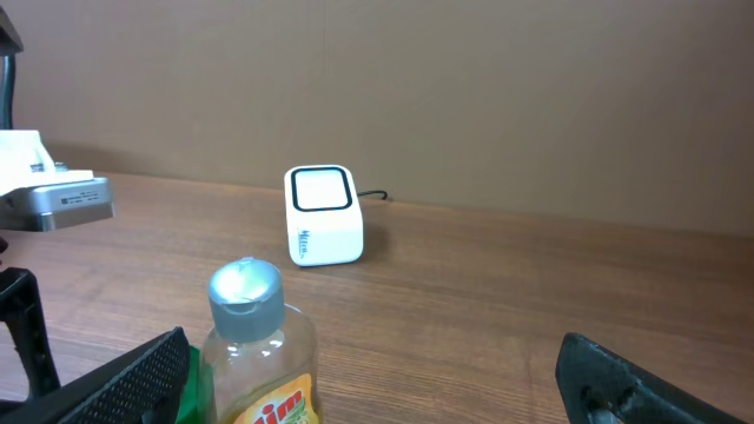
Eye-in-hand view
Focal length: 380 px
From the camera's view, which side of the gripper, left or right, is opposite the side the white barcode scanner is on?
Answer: Right.
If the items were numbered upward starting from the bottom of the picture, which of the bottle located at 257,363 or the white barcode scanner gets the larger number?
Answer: The white barcode scanner.
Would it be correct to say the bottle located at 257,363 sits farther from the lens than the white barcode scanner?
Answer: No.
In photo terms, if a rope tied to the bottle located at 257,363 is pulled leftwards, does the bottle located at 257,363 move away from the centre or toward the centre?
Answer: Away from the centre.
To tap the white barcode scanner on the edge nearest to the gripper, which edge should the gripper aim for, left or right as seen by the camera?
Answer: Right.
